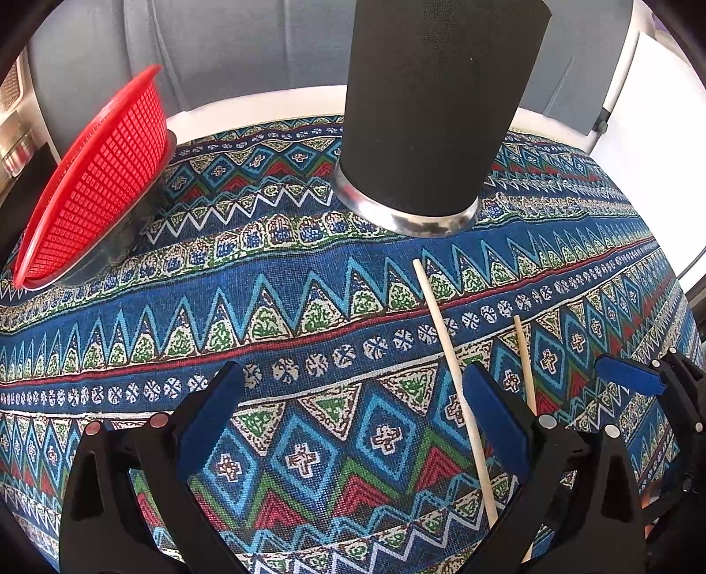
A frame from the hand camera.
far object the spot at (216, 351) vs the spot at (485, 404): spot at (216, 351)
deeper of the spot at (372, 481) and the spot at (488, 290): spot at (488, 290)
farthest of the spot at (454, 295) and the spot at (368, 361): spot at (454, 295)
depth to the spot at (452, 111) (mm): 103
line length the spot at (485, 404) to the spot at (368, 361) (mm): 56
